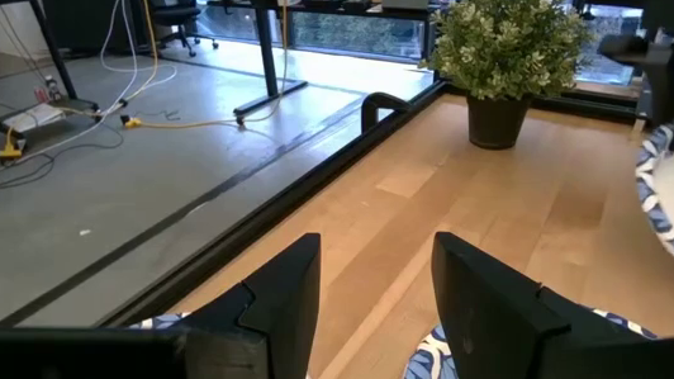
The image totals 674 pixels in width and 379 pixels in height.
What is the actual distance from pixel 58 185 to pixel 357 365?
2.49 m

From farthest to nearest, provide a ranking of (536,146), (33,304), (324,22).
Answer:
(324,22) > (33,304) > (536,146)

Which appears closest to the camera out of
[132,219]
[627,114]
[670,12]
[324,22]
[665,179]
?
[670,12]

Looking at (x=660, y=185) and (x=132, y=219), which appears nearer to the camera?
(x=660, y=185)

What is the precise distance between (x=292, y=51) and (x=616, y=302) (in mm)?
4069

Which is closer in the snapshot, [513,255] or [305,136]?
[513,255]

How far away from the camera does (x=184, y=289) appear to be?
362 millimetres

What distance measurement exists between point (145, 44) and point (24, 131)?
155.7cm

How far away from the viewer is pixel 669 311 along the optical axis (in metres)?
0.32

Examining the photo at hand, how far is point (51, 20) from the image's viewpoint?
11.504ft

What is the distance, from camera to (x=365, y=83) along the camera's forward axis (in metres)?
3.37

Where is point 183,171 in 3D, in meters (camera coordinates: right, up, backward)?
(-0.865, 0.101, -2.310)

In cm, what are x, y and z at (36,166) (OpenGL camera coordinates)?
(-179.4, 13.7, -243.9)

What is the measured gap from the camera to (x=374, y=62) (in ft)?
12.43

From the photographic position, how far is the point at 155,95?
3.38 m

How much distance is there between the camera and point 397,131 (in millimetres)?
631

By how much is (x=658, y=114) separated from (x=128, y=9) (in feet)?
13.78

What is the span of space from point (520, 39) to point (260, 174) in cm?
189.5

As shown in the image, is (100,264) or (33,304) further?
(100,264)

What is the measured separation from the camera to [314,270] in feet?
0.30

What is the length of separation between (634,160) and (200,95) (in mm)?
3277

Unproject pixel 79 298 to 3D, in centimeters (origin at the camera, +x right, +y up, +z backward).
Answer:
(-95.8, -40.4, -153.1)

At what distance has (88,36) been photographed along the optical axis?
363.5cm
